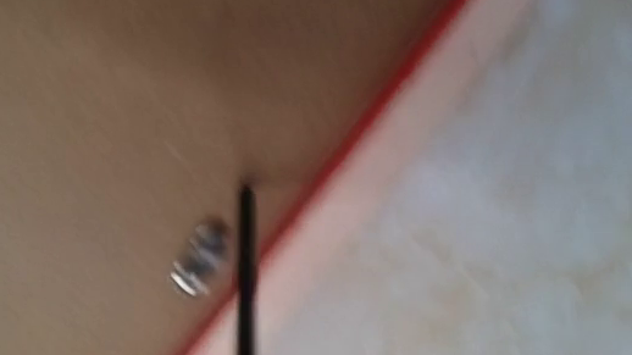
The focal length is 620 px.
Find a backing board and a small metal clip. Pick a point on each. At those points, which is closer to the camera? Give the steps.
Backing board: at (71, 75), depth ~ 15.1 cm
Small metal clip: at (200, 255), depth ~ 17.6 cm
Comparison: 15.1 < 17.6
Closer: backing board
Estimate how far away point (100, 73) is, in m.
0.15
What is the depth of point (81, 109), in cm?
15.5
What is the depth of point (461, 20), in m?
0.16
